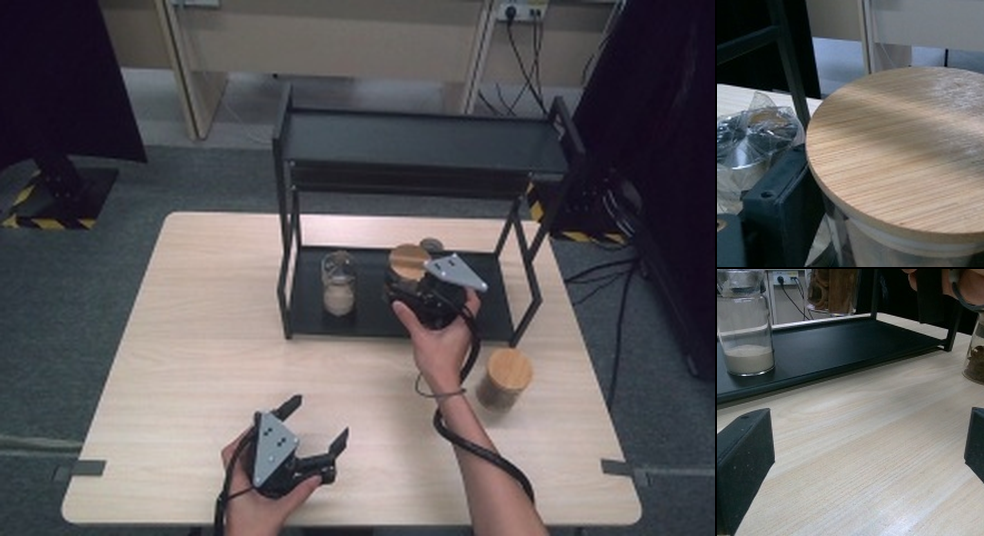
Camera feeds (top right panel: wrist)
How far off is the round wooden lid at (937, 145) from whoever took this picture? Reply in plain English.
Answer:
From the lens, the round wooden lid at (937, 145) is about 0.063m away.
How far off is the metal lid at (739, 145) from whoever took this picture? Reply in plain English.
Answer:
From the lens, the metal lid at (739, 145) is about 0.159m away.
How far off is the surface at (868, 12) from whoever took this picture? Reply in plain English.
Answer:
From the lens, the surface at (868, 12) is about 1.535m away.
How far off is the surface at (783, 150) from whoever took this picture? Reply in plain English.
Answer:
From the lens, the surface at (783, 150) is about 0.158m away.
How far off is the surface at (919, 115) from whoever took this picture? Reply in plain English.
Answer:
From the lens, the surface at (919, 115) is about 0.071m away.
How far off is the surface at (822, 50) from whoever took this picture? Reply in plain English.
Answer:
From the lens, the surface at (822, 50) is about 2.586m away.
